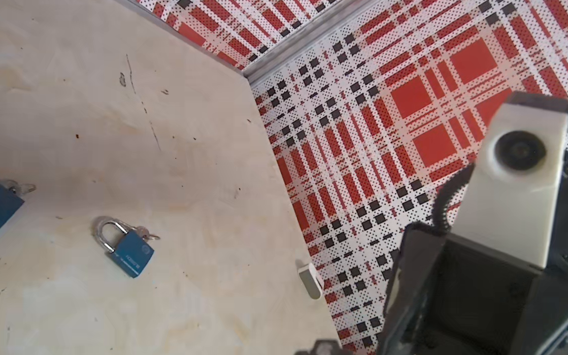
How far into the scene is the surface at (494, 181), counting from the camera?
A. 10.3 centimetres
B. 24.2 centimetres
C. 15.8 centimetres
C.
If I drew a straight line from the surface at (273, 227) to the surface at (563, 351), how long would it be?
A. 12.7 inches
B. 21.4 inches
B.
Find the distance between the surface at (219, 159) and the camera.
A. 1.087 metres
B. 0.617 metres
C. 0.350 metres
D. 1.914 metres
B.
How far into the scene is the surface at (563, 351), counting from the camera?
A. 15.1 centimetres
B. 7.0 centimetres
A.
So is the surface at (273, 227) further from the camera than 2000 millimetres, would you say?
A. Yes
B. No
B.
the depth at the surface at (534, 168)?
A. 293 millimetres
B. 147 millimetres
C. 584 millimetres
B.
